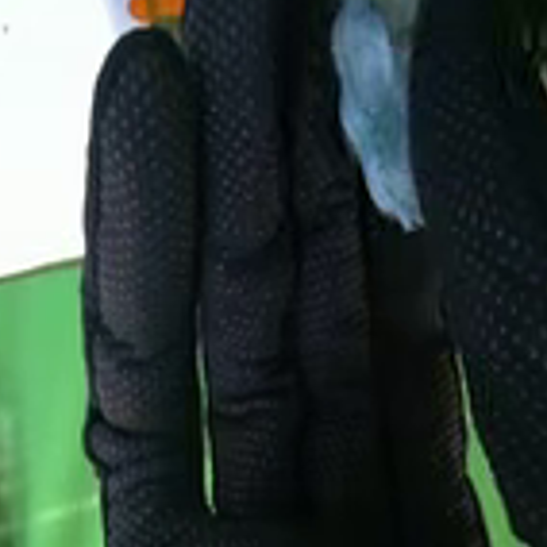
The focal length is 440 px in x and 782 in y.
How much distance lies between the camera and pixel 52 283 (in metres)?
1.197

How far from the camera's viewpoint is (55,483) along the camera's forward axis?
1189 mm

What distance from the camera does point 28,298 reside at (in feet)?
3.888

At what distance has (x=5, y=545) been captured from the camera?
3.795ft
